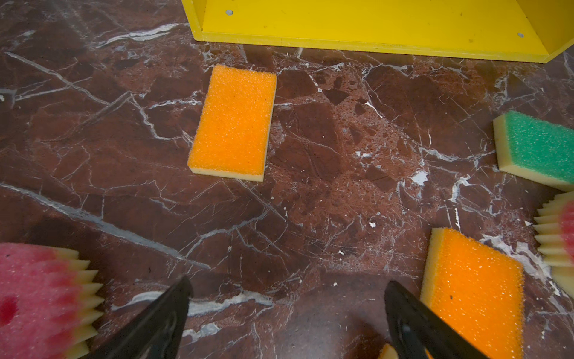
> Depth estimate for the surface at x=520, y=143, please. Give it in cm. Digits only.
22.1
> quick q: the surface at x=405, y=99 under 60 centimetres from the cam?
yes
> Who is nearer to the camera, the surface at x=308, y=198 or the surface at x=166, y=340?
surface at x=166, y=340
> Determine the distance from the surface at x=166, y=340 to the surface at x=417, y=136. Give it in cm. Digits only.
28.0
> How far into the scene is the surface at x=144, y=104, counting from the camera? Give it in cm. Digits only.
22.1
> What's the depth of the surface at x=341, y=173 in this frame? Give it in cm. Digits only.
21.4
